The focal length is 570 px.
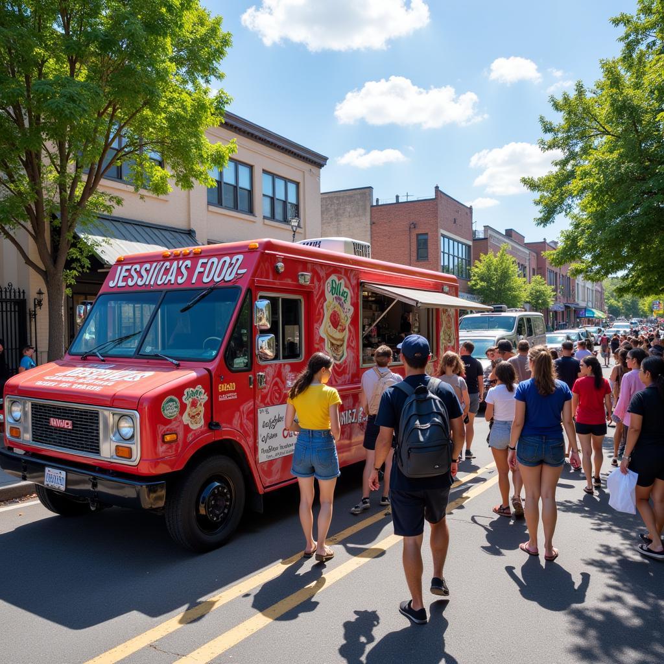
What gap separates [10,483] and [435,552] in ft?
18.2

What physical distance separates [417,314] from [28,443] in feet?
19.7

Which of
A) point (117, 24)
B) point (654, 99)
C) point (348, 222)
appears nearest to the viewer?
point (117, 24)

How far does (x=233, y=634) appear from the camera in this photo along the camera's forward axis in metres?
3.71

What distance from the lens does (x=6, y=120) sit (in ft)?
28.5

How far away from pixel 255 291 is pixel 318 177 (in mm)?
18449

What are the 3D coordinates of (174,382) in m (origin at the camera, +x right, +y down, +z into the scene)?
(-1.32, 0.43, 4.75)

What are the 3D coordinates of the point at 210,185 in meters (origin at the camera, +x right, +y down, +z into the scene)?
(-2.50, -3.02, 11.65)

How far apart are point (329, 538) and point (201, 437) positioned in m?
1.63

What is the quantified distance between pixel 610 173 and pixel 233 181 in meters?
12.1

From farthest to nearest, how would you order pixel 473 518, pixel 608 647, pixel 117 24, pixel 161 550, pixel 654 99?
pixel 654 99 → pixel 117 24 → pixel 473 518 → pixel 161 550 → pixel 608 647

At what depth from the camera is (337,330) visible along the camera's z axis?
22.2 ft

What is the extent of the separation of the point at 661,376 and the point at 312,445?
3180 millimetres

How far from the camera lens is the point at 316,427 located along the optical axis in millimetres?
4789

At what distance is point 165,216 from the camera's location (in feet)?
52.7

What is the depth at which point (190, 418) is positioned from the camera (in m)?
4.84

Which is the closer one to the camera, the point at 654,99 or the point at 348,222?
the point at 654,99

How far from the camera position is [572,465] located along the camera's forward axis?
25.3 feet

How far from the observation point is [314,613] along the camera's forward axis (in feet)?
13.1

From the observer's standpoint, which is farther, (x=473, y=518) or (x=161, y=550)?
(x=473, y=518)

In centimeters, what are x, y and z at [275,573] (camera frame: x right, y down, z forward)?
(-46, 198, 463)

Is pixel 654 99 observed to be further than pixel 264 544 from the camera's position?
Yes

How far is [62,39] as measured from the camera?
8891 millimetres
